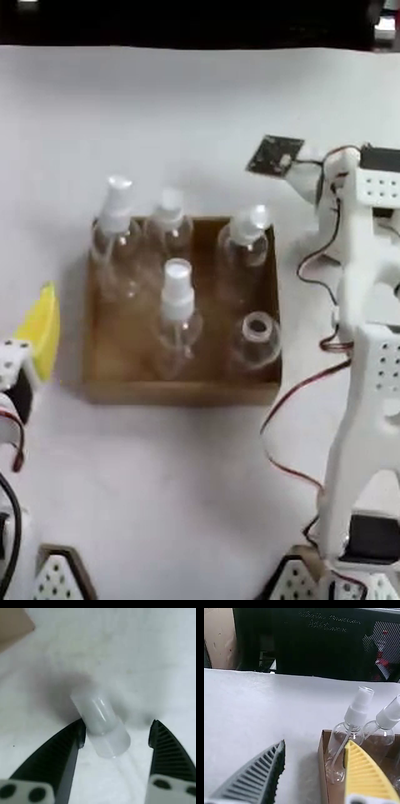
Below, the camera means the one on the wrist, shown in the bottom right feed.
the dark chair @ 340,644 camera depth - 558 mm
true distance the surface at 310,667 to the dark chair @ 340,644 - 131 mm
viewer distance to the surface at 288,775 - 289 mm
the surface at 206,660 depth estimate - 1032 mm
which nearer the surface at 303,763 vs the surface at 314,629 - the surface at 303,763
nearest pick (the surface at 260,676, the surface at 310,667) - the surface at 260,676
